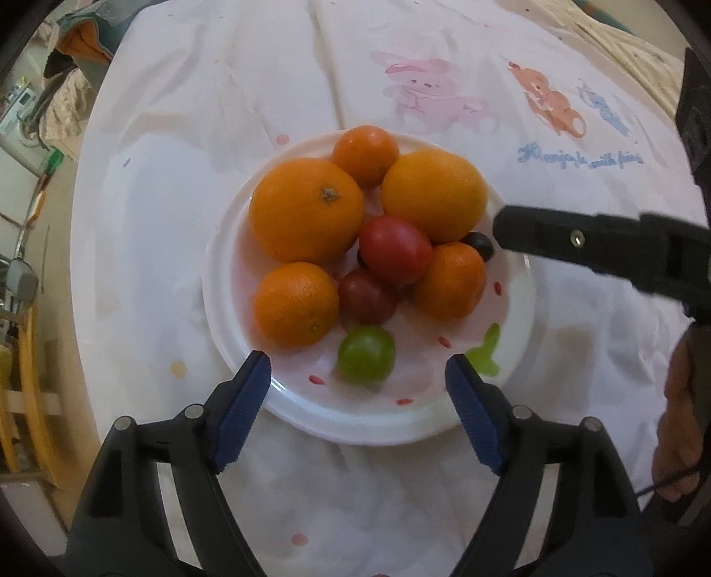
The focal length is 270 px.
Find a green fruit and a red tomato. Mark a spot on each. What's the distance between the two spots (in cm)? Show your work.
Green fruit: pixel (367, 354), depth: about 13.0 cm
Red tomato: pixel (394, 250), depth: about 12.8 cm
Difference across the image: about 5.2 cm
Depth difference = 13.0 - 12.8 = 0.2 cm
Total distance = sqrt(difference across the image^2 + depth difference^2) = sqrt(5.2^2 + 0.2^2) = 5.2 cm
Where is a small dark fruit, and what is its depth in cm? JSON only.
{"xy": [481, 244], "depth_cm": 15.6}
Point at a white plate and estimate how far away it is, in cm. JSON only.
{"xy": [231, 342], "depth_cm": 12.9}
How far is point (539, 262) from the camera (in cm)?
16.4
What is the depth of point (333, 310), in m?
0.136
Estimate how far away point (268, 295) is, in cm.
12.2
